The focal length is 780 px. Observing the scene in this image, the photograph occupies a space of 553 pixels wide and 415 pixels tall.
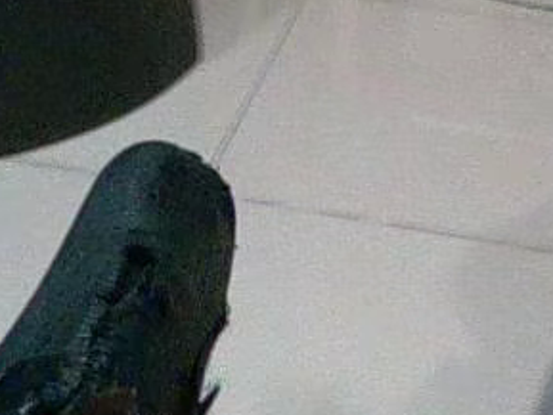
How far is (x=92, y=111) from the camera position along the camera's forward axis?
1098 millimetres

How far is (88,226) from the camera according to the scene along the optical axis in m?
0.081

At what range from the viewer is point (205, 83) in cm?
118.7

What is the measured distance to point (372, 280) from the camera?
91.0 cm

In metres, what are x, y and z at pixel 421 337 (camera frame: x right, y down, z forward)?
(0.160, 0.142, 0.853)

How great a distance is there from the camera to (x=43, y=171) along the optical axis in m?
1.070

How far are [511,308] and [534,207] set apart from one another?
165 millimetres

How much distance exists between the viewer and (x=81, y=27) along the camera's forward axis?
3.329 feet

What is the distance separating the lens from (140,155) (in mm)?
95

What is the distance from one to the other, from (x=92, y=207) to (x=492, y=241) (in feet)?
2.942

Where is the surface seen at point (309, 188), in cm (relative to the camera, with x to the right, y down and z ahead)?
(4.4, -2.5, 102.0)

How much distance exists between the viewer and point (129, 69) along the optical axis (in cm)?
109.9

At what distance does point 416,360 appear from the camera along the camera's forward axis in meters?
0.834

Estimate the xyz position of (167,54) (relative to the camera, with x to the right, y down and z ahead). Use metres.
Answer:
(-0.153, -0.220, 1.135)

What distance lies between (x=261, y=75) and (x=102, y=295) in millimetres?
1146
